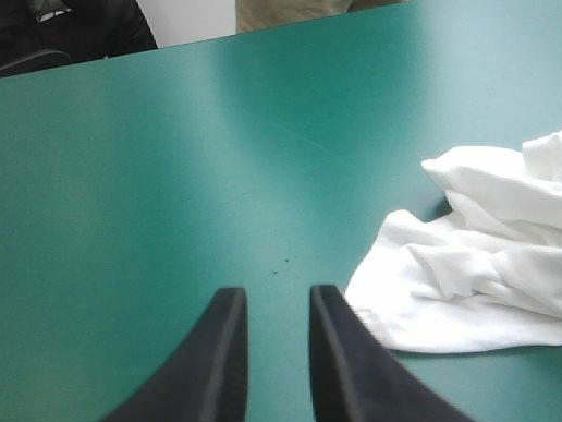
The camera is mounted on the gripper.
What distance separates the T-shirt at (496, 243) from the camera, in cm?
=> 35.5
From the camera, how far is the spot at pixel (224, 128), in cm?
=> 52.1
Which object lies further away from the lens, the spot at pixel (181, 228) or the spot at pixel (82, 11)?
=> spot at pixel (82, 11)
